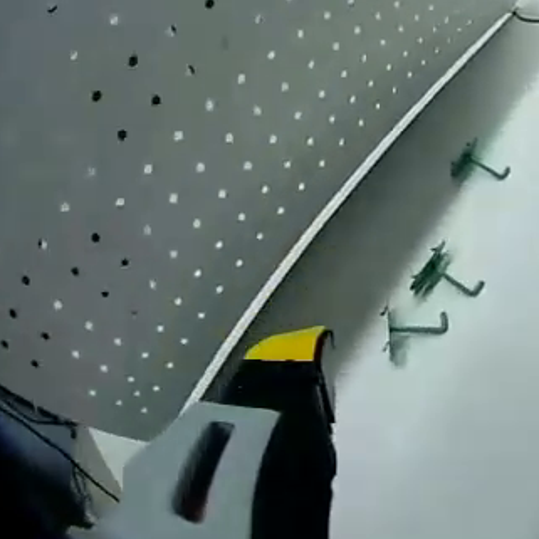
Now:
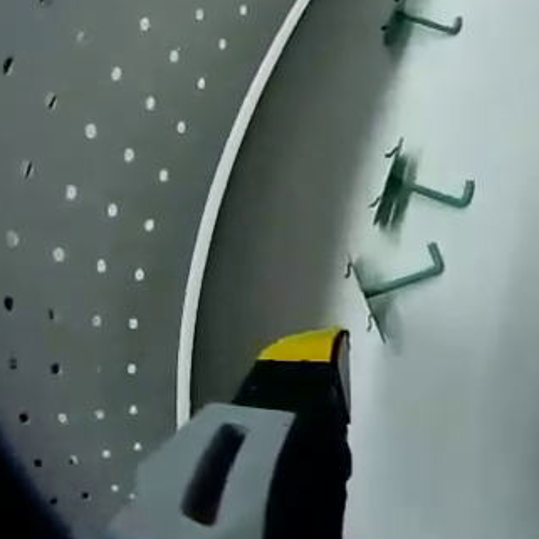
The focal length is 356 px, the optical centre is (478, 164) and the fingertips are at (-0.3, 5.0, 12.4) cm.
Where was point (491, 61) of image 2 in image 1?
[531, 199]
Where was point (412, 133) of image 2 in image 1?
[453, 241]
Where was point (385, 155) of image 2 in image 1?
[430, 249]
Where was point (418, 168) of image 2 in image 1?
[451, 263]
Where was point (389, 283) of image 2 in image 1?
[407, 327]
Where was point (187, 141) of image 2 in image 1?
[278, 218]
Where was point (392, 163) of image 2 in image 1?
[433, 255]
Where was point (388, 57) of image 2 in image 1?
[451, 186]
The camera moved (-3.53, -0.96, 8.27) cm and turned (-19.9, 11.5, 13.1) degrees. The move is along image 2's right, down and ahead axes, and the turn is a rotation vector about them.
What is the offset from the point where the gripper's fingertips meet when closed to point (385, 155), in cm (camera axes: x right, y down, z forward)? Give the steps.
Same point in image 1: (430, 249)
Lens distortion: too large to triangulate
Depth by eye: about 17.0 cm
Right of the camera = (x - centre x) * depth / focal length = (385 - 478) * 17.0 / 356 = -4.4 cm
Down from the camera = (y - centre y) * depth / focal length = (155 - 164) * 17.0 / 356 = -0.4 cm
From the fingertips = (right, down, depth) - fingertips = (-4.4, -0.4, 17.0) - (-0.3, 5.0, 12.4) = (-4.1, -5.4, 4.6) cm
Would closing now pinch that exact spot? no
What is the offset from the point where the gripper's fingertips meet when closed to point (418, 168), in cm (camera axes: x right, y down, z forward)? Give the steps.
Same point in image 1: (451, 263)
Lens distortion: small
Corrected for the turn = (451, 263) rotated by (19.9, -11.5, -13.1) degrees = (389, 150)
Disparity in x = 389 - 418 = -29 px
Pixels from centre = 389 - 478 = -89 px
Depth = (focal length * move right - pixels from centre * move ahead) / disparity = (356 * (-3.53) - (-89) * 8.27) / (-29) = (-1256.68 - (-736.03)) / (-29) = -520.65 / (-29) = 18.0 cm
Right of the camera = (x - centre x) * depth / focal length = (418 - 478) * 18.0 / 356 = -3.0 cm
Down from the camera = (y - centre y) * depth / focal length = (168 - 164) * 18.0 / 356 = 0.2 cm
From the fingertips = (right, down, depth) - fingertips = (-3.0, 0.2, 18.0) - (-0.3, 5.0, 12.4) = (-2.7, -4.8, 5.6) cm
Would closing now pinch that exact spot? no
